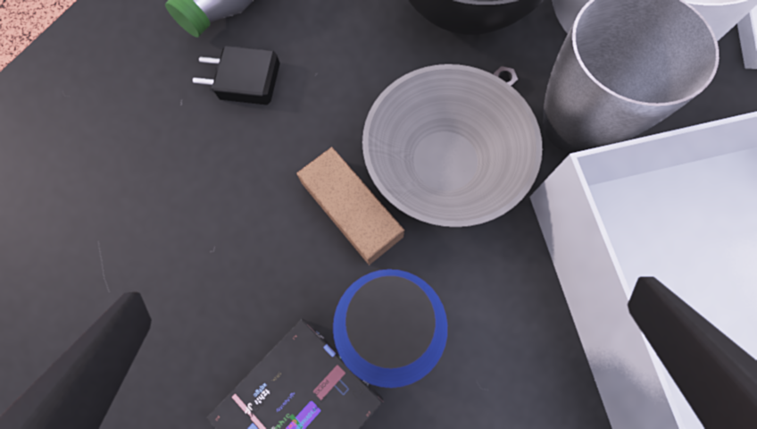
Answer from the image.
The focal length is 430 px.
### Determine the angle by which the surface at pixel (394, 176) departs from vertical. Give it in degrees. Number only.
45

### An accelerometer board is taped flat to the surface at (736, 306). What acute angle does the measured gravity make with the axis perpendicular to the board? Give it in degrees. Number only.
0

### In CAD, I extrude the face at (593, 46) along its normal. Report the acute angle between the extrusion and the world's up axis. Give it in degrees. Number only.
82

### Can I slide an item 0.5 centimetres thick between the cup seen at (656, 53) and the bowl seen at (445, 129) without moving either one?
yes

